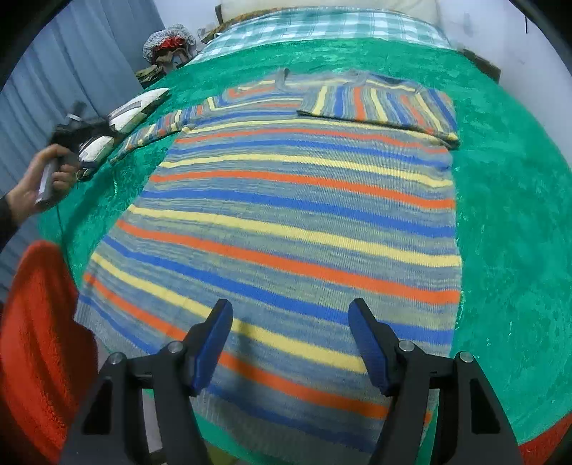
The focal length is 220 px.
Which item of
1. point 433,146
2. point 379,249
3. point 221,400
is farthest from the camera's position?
point 433,146

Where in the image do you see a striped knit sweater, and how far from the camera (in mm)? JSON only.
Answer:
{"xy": [296, 214], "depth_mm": 166}

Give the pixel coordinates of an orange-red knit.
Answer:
(39, 343)

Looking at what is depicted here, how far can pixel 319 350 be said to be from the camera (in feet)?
0.374

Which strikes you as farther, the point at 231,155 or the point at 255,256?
the point at 231,155

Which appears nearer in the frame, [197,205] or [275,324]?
[275,324]

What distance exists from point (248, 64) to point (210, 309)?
2.251 feet

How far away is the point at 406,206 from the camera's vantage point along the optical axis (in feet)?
0.496

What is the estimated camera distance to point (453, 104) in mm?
221

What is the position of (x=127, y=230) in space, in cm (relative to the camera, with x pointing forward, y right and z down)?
(20.2, -18.2, -1.4)

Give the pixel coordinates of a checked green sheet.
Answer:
(321,25)

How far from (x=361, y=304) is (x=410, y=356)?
0.134 feet

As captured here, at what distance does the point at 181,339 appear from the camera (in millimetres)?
130

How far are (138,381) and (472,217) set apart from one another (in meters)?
0.234

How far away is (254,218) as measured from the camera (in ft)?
0.564

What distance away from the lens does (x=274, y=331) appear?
124 millimetres

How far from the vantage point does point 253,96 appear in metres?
0.307

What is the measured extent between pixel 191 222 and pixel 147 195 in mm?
103

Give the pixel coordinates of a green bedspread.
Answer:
[511,222]

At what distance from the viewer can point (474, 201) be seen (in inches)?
5.54

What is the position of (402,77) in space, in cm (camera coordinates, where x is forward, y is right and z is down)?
(29.3, 22.0, -31.7)
